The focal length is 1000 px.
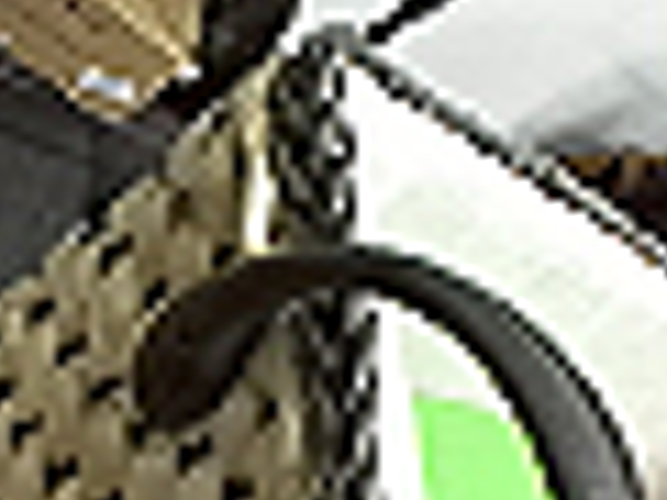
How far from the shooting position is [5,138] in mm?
1380

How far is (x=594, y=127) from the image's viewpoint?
2.06 m

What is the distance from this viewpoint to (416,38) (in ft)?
5.87

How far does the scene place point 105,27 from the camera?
111.7cm
